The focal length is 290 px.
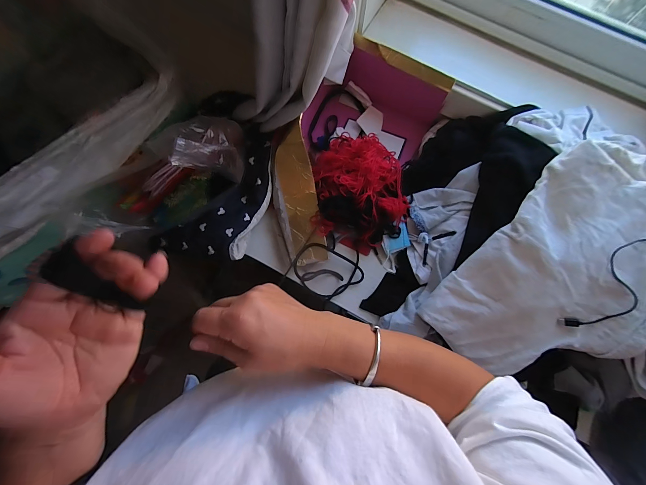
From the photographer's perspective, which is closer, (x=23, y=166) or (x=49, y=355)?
(x=49, y=355)

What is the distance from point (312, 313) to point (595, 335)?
15.81 inches

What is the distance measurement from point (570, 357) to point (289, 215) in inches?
21.13

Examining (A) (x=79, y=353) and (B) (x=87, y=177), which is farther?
(B) (x=87, y=177)

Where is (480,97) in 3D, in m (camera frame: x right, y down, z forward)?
(0.278, -0.257, 0.509)

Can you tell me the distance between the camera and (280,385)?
0.958 ft

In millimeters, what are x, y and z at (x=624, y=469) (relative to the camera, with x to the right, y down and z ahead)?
(470, 353, 448)

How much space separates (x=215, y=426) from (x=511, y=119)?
586 mm

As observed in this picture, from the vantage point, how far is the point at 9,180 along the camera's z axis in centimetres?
36.8

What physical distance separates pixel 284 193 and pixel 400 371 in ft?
1.227

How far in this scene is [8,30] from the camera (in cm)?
50.0

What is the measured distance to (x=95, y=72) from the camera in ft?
1.990

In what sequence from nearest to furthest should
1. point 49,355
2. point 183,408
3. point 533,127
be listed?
1. point 49,355
2. point 183,408
3. point 533,127

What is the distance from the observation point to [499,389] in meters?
0.266

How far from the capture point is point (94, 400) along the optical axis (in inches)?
8.48

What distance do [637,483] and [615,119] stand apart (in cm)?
60.5

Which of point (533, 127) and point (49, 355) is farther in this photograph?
point (533, 127)

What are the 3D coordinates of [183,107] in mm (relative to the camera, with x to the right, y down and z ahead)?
(-283, -273, 581)

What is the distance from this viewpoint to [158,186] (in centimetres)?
50.3

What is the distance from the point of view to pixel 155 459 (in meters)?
0.222

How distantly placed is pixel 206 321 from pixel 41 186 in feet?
1.170

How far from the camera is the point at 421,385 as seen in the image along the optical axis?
0.273 metres

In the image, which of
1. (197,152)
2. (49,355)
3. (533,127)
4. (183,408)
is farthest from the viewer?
(533,127)
